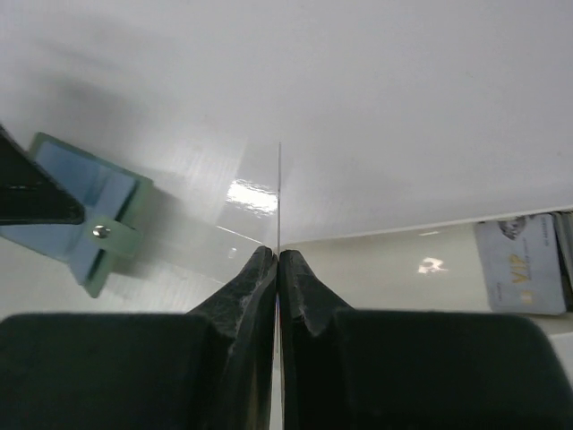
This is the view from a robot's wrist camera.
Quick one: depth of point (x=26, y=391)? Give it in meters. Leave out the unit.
0.028
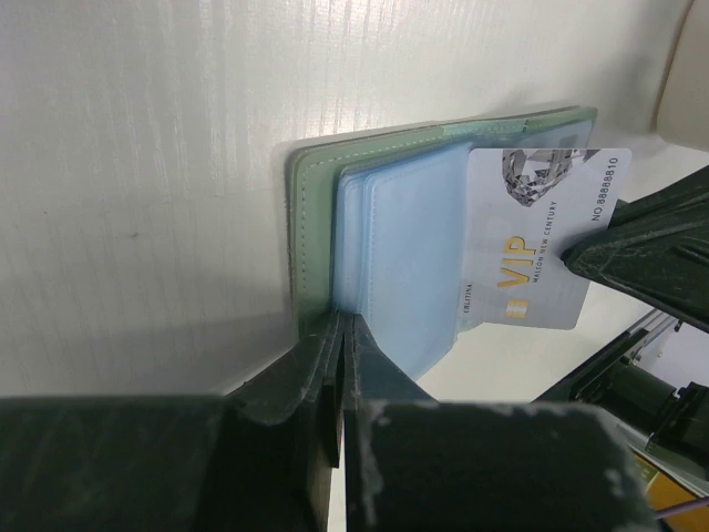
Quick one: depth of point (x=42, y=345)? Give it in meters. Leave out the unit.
0.097
